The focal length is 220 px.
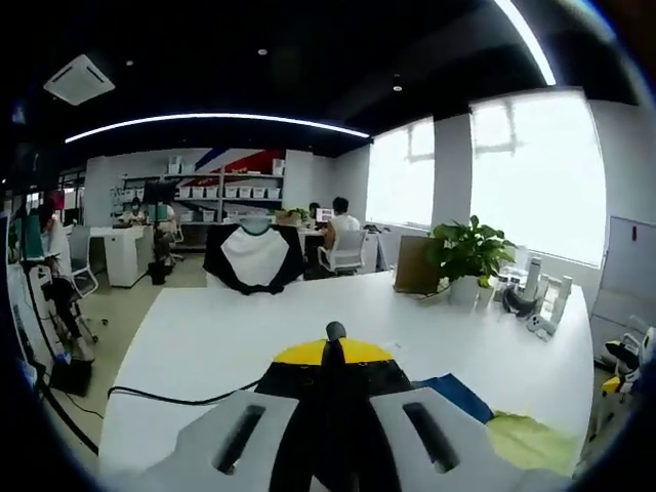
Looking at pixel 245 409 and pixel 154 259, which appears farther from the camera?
pixel 154 259

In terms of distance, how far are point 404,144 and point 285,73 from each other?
2.263 metres

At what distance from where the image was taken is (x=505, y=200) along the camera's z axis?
71.69 inches

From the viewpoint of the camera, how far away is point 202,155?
4.158 m

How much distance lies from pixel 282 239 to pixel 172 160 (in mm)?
4705

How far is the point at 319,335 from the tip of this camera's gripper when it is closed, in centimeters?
47.7

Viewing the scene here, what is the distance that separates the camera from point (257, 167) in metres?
4.743

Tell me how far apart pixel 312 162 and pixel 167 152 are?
3736 mm

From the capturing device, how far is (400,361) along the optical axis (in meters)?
0.445

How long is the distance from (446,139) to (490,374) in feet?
9.778

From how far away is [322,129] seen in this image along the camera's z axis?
430.4 cm

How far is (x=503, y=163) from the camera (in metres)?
1.775

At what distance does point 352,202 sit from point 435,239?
13.494ft

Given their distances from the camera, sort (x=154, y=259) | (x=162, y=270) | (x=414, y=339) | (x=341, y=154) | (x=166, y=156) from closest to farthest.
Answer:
(x=414, y=339)
(x=162, y=270)
(x=154, y=259)
(x=166, y=156)
(x=341, y=154)

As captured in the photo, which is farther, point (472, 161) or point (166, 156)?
point (166, 156)

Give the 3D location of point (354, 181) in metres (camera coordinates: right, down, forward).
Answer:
(0.428, -1.403, 4.807)

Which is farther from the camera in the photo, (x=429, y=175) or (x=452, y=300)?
(x=429, y=175)

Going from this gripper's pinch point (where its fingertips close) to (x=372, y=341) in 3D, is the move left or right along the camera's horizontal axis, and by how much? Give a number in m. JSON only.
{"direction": "right", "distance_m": 0.103}

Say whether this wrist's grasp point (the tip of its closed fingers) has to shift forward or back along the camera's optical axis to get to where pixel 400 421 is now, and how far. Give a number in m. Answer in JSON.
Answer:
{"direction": "back", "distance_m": 0.083}

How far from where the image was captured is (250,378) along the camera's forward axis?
1.158ft

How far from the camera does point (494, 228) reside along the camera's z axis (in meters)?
1.981

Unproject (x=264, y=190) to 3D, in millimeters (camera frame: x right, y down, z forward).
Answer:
(-1612, -1204, 4629)

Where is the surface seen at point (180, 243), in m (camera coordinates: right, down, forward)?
(-3.582, 0.013, 4.050)

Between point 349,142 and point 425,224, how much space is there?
9.444 feet

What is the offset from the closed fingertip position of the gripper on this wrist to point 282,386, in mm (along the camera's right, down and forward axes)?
(-16, 0, -63)

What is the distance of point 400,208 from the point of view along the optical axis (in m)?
3.538

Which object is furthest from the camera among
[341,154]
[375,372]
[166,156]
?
[341,154]
